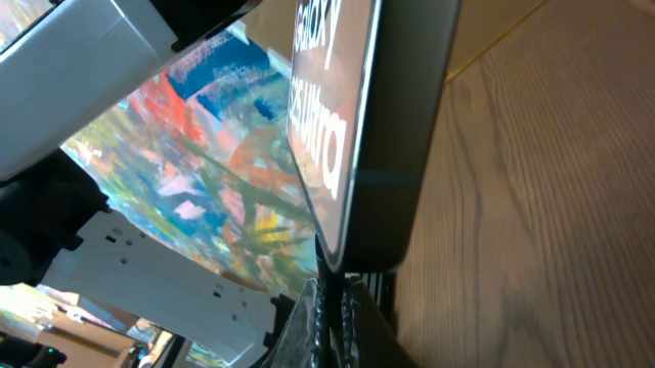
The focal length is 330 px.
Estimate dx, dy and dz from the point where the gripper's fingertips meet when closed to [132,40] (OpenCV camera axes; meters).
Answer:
(-0.105, -0.113, 0.085)

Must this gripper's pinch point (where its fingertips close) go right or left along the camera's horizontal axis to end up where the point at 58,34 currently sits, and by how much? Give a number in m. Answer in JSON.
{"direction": "left", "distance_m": 0.144}

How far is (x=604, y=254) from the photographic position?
0.273m

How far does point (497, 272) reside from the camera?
0.348 metres

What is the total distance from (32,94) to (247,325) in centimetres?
24.5

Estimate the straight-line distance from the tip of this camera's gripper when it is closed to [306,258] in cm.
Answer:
128.7

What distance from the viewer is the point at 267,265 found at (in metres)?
1.473

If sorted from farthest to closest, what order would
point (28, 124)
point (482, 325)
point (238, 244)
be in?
point (238, 244) → point (482, 325) → point (28, 124)

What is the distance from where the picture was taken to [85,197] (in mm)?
282

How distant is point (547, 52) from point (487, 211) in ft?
0.859

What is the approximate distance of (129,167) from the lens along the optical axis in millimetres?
1180

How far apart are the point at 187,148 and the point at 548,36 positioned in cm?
95.0

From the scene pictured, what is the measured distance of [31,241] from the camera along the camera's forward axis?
24.2 centimetres

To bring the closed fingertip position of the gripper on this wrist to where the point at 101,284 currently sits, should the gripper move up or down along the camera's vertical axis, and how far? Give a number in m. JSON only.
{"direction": "down", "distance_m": 0.048}

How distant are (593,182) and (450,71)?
42.5cm

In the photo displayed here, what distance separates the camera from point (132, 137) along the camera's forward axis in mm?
1065

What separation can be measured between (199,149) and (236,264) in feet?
2.289

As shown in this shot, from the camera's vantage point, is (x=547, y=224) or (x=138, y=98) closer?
(x=547, y=224)

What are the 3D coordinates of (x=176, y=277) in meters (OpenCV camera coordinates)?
(-0.133, 0.086, 0.297)

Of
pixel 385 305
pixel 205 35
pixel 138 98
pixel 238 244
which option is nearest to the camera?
pixel 205 35

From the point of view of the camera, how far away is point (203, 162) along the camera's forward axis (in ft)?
3.521

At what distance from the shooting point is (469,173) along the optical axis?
474 millimetres

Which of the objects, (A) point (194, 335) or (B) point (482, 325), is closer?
(A) point (194, 335)

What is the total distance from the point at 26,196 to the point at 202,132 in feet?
2.480

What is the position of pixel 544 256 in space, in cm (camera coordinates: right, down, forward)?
(21.1, 7.1, 31.5)

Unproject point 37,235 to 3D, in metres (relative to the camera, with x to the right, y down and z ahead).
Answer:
(-0.215, 0.040, 0.246)

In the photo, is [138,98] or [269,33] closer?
[269,33]
